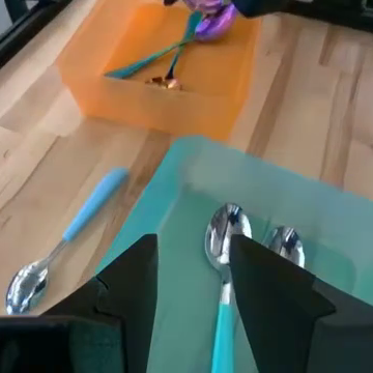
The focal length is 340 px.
Question: distance from camera to the surface at (294, 193)?
Answer: ~27.1 centimeters.

Question: how far the surface at (308, 287) from the green tray located at (369, 233)
Answer: ~22.7 centimeters.

Question: Please tell me the depth of the green tray located at (369, 233) as seen from the camera.
Answer: ~26.6 centimeters.

Question: I need to know which of the surface at (224, 285) and the surface at (78, 97) is farther from the camera.
Answer: The surface at (78, 97).

